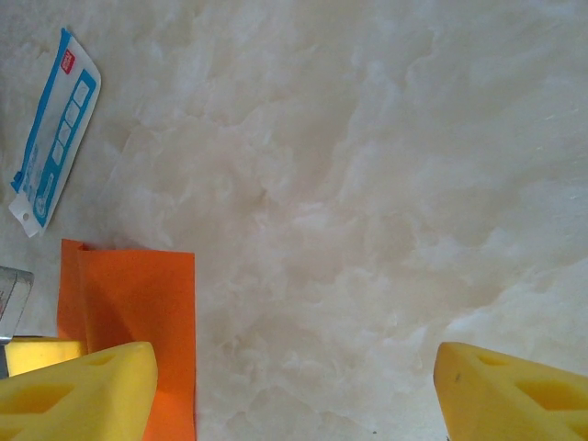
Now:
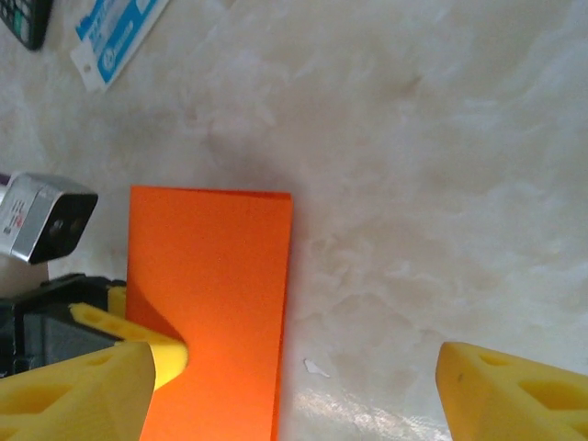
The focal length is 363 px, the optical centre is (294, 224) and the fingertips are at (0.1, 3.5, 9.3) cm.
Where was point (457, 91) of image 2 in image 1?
[292, 198]
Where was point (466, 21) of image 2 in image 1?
[284, 142]
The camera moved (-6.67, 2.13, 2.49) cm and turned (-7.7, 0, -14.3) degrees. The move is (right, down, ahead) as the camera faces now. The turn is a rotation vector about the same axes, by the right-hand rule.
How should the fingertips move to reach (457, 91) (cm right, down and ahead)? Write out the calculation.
Same point in image 1: (292, 198)
Lens distortion: small
With the camera's turn undone = (292, 198) rotated by (7.7, 0, 14.3) degrees = (305, 149)
Parallax in x = 305 - 457 = -152 px
Pixels from centre = 305 - 294 = 11 px
Depth = (focal length × move right - pixels from centre × move ahead) / parallax = (363 × (-6.67) - 11 × 2.49) / (-152) = (-2421.21 - 27.39) / (-152) = -2448.6 / (-152) = 16.1 cm
Right of the camera = (x - centre x) × depth / focal length = (457 - 294) × 16.1 / 363 = 7.2 cm
Down from the camera = (y - centre y) × depth / focal length = (91 - 224) × 16.1 / 363 = -5.9 cm
From the fingertips = (right, down, depth) - fingertips = (7.2, -5.9, 16.1) - (0.1, 3.5, 9.3) = (7.1, -9.4, 6.8) cm
Between the fingers? no
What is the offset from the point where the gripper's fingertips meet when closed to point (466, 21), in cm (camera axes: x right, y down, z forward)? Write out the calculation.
Same point in image 1: (284, 142)
Lens distortion: small
With the camera's turn undone = (284, 142) rotated by (7.7, 0, 14.3) degrees = (311, 89)
Parallax in x = 311 - 466 = -155 px
Pixels from centre = 311 - 294 = 17 px
Depth = (focal length × move right - pixels from centre × move ahead) / parallax = (363 × (-6.67) - 17 × 2.49) / (-155) = (-2421.21 - 42.33) / (-155) = -2463.54 / (-155) = 15.9 cm
Right of the camera ≈ 7.7 cm
Down from the camera ≈ -9.0 cm
From the fingertips = (right, down, depth) - fingertips = (7.7, -9.0, 15.9) - (0.1, 3.5, 9.3) = (7.6, -12.5, 6.6) cm
Between the fingers? no
